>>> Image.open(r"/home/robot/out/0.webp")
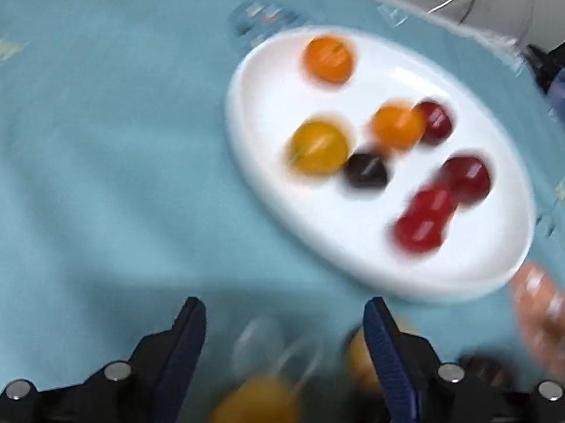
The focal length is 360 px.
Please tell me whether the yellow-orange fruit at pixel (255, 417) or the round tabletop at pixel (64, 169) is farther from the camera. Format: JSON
{"result": "round tabletop"}
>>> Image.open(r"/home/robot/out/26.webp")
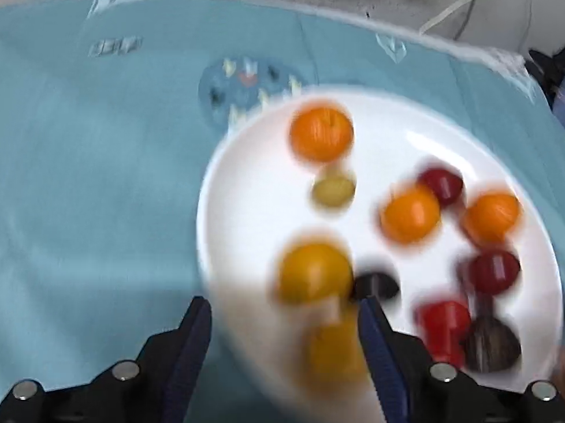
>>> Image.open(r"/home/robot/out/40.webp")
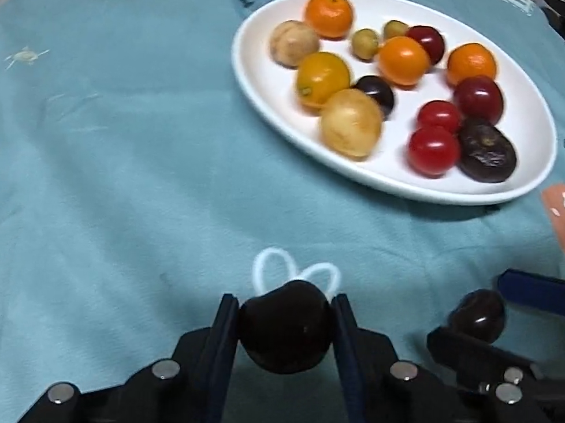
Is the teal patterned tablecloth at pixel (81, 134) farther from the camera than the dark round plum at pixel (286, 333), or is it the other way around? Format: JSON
{"result": "teal patterned tablecloth"}
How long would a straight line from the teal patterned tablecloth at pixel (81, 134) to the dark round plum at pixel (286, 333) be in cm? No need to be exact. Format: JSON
{"result_cm": 19}
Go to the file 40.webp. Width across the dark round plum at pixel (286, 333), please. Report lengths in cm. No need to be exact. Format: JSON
{"result_cm": 3}
